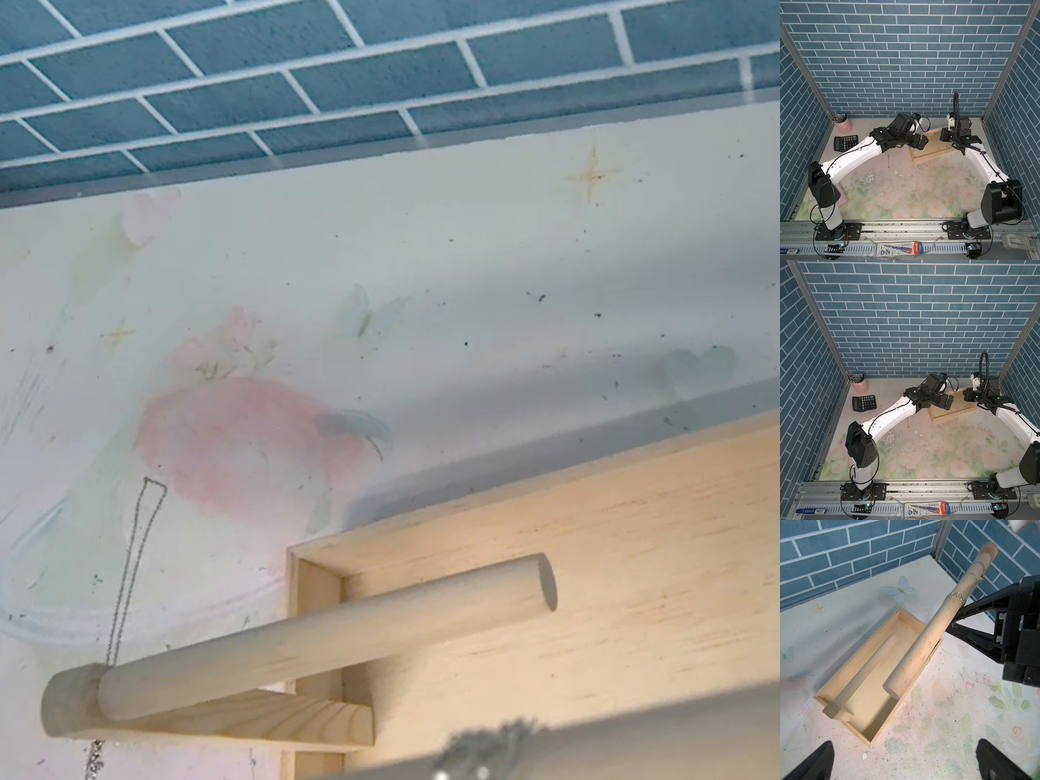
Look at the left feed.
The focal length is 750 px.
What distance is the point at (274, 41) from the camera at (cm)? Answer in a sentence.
It's about 49.4 cm away.

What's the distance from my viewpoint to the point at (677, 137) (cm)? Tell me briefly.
Somewhere near 39.8 cm.

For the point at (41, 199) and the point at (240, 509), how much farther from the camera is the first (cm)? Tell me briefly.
Close to 26.7 cm.

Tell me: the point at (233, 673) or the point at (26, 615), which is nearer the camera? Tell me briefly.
The point at (233, 673), by the look of it.

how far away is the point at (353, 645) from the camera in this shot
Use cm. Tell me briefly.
Maybe 20.5 cm.

